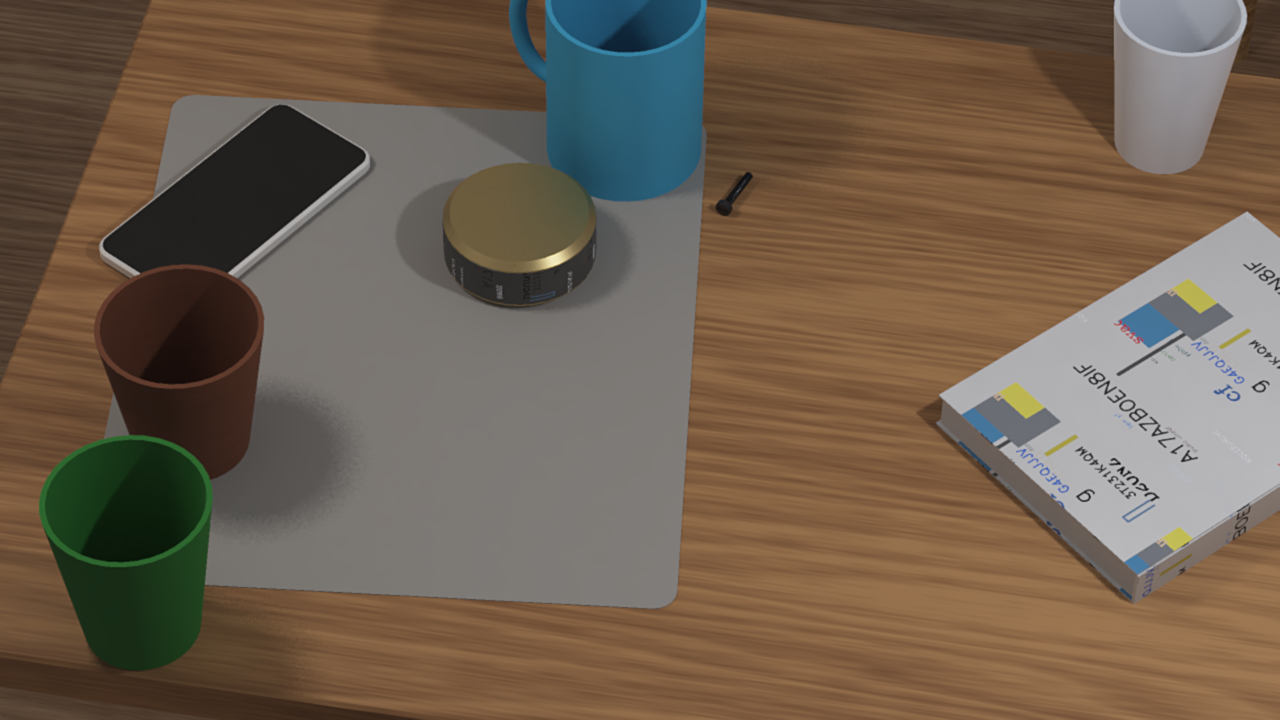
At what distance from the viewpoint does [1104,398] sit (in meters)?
2.00

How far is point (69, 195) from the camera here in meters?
3.10

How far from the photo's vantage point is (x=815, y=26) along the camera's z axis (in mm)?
2227

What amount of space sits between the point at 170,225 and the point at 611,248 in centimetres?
24.7

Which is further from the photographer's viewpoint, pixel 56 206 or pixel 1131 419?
pixel 56 206

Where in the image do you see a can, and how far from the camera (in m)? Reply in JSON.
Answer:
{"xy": [519, 234], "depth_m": 2.057}

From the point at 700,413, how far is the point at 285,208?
27.3 cm

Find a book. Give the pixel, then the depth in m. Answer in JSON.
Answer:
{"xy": [1144, 412], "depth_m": 1.991}

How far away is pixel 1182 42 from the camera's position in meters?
2.14

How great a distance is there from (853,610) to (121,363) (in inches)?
15.93

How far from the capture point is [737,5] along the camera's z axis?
3267 mm

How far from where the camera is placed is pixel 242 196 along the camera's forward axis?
2.11m

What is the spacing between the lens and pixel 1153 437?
1.98 metres

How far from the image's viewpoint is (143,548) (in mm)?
1916

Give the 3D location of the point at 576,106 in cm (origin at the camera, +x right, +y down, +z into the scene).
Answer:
(-3.5, -14.1, 208.2)

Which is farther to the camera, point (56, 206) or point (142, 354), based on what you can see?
point (56, 206)

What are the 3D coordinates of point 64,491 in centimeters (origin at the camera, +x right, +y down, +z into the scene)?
(-28.6, 6.5, 186.4)

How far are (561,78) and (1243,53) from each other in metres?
1.28
